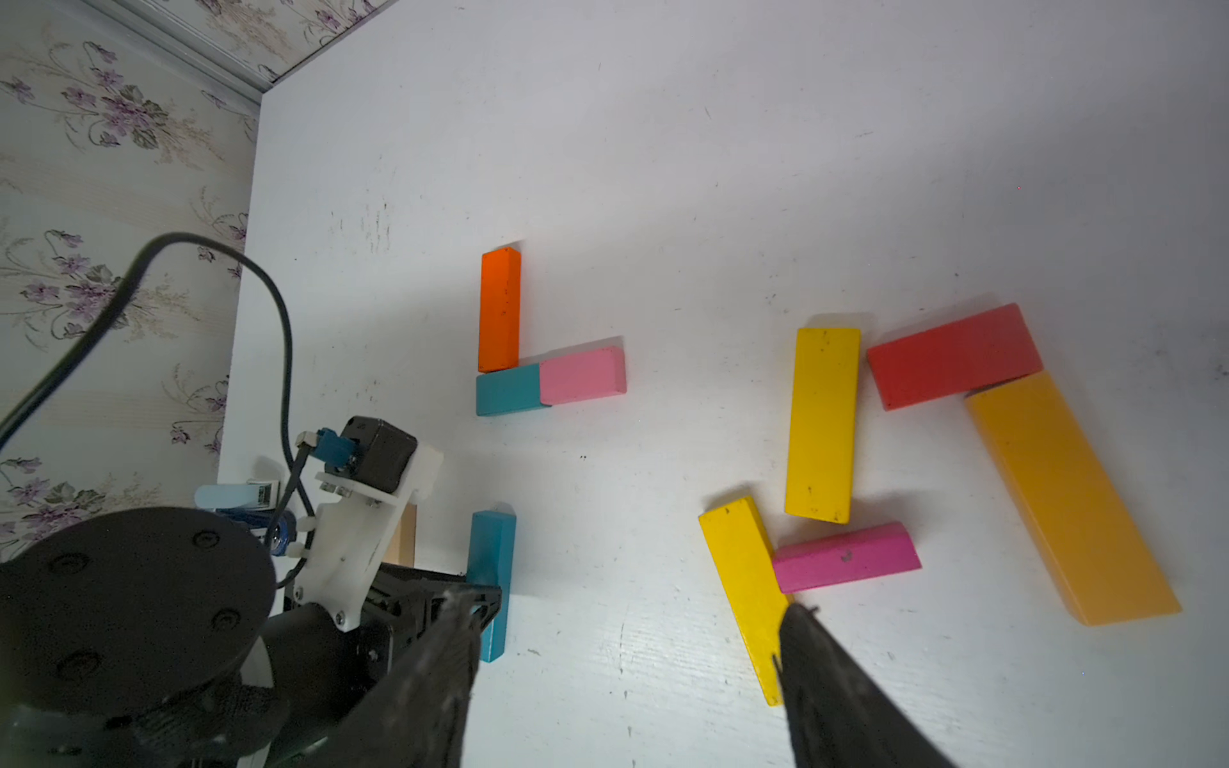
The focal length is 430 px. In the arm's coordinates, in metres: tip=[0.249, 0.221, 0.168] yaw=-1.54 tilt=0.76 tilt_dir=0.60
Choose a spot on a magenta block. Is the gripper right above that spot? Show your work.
Magenta block: pixel (868, 553)
Where the gripper would land: (755, 530)
Gap right in the image ≈ 0.051 m
Gap up in the image ≈ -0.004 m
Image right, in the arm's axes = (cos(yaw), sin(yaw)) = (cos(-1.54), sin(-1.54)) = (0.031, -1.000)
Image up, in the arm's axes = (-sin(yaw), cos(yaw)) = (1.000, 0.031)
Move = gap right × image right + gap up × image up = 0.051 × (0.031, -1.000) + (-0.004) × (1.000, 0.031) = (-0.002, -0.051) m
Target = tip + move = (0.249, 0.221) + (-0.002, -0.051) = (0.247, 0.170) m
Length of the move = √((-0.002)² + (-0.051)²) = 0.051 m
Lined up (within 0.02 m)? 0.051 ≥ 0.02, so no
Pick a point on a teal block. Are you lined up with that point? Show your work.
Teal block: pixel (493, 526)
Where the gripper would land: (755, 530)
Gap right in the image ≈ -0.175 m
Gap up in the image ≈ -0.010 m
Image right, in the arm's axes = (cos(yaw), sin(yaw)) = (cos(-1.54), sin(-1.54)) = (0.031, -1.000)
Image up, in the arm's axes = (-sin(yaw), cos(yaw)) = (1.000, 0.031)
Move = gap right × image right + gap up × image up = -0.175 × (0.031, -1.000) + (-0.010) × (1.000, 0.031) = (-0.015, 0.175) m
Target = tip + move = (0.249, 0.221) + (-0.015, 0.175) = (0.234, 0.396) m
Length of the move = √((-0.015)² + 0.175²) = 0.176 m
Lined up (within 0.02 m)? 0.176 ≥ 0.02, so no
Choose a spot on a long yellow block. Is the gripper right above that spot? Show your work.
Long yellow block: pixel (1107, 574)
Where the gripper would land: (755, 530)
Gap right in the image ≈ 0.131 m
Gap up in the image ≈ -0.006 m
Image right, in the arm's axes = (cos(yaw), sin(yaw)) = (cos(-1.54), sin(-1.54)) = (0.031, -1.000)
Image up, in the arm's axes = (-sin(yaw), cos(yaw)) = (1.000, 0.031)
Move = gap right × image right + gap up × image up = 0.131 × (0.031, -1.000) + (-0.006) × (1.000, 0.031) = (-0.002, -0.131) m
Target = tip + move = (0.249, 0.221) + (-0.002, -0.131) = (0.247, 0.090) m
Length of the move = √((-0.002)² + (-0.131)²) = 0.131 m
Lined up (within 0.02 m)? 0.131 ≥ 0.02, so no
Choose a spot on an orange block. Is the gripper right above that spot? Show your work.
Orange block: pixel (501, 262)
Where the gripper would land: (755, 530)
Gap right in the image ≈ -0.178 m
Gap up in the image ≈ 0.172 m
Image right, in the arm's axes = (cos(yaw), sin(yaw)) = (cos(-1.54), sin(-1.54)) = (0.031, -1.000)
Image up, in the arm's axes = (-sin(yaw), cos(yaw)) = (1.000, 0.031)
Move = gap right × image right + gap up × image up = -0.178 × (0.031, -1.000) + 0.172 × (1.000, 0.031) = (0.166, 0.183) m
Target = tip + move = (0.249, 0.221) + (0.166, 0.183) = (0.415, 0.404) m
Length of the move = √(0.166² + 0.183²) = 0.247 m
Lined up (within 0.02 m)? 0.247 ≥ 0.02, so no
